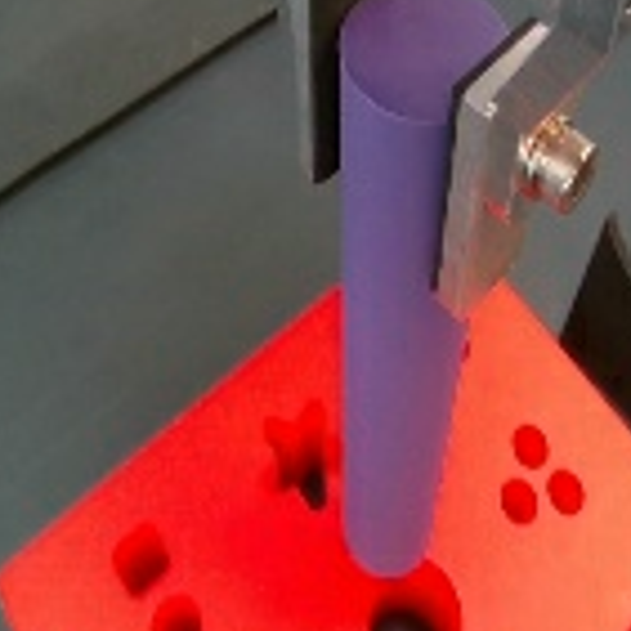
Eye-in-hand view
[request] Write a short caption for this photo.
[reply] A gripper lines up a cylinder with a hole in a bright board.
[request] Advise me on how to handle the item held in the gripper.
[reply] Grip firmly and keep it upright.
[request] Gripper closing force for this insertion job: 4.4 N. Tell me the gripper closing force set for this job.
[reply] The gripper closing force is set to 4.4 N.
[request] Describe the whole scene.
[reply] Two gripper jaws hold a purple cylinder upright above a red board with holes of several shapes, including a star and a cluster of three small circles. The cylinder's lower end is near a large round hole. A plain grey surface fills much of the background.
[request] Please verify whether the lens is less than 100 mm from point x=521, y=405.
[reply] no
